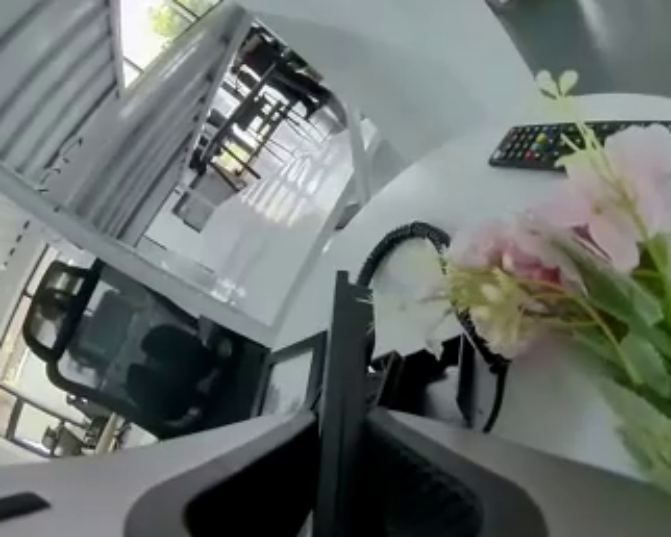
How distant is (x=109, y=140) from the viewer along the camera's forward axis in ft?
1.377

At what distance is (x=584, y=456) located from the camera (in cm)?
10.5

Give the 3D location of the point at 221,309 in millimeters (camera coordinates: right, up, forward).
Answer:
(-178, -64, 478)

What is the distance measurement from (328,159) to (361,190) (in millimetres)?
280

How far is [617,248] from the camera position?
7.5 centimetres

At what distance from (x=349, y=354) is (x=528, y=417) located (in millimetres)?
104

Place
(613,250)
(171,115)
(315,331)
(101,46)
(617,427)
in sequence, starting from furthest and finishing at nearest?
(101,46) → (171,115) → (315,331) → (617,427) → (613,250)

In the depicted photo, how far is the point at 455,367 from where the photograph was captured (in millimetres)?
185

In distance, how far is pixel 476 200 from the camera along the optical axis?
246 mm

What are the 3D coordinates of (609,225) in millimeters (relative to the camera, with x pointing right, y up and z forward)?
(84, 13, 77)

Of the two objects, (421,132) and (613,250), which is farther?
(421,132)

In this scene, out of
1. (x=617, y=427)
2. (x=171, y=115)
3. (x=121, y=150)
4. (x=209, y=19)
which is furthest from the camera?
(x=171, y=115)

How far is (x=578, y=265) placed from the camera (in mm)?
95

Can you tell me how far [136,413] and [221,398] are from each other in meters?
0.298

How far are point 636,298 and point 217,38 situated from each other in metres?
0.769

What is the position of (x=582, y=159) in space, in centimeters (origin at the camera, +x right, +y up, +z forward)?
(8.3, 3.7, 8.6)

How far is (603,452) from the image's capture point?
9.9cm

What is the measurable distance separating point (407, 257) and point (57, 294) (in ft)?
3.703

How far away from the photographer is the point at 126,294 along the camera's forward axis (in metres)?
0.943

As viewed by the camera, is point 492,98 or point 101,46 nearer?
point 492,98

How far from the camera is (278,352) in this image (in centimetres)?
34.2

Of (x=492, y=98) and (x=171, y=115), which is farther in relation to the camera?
(x=171, y=115)

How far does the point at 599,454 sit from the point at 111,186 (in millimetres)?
866
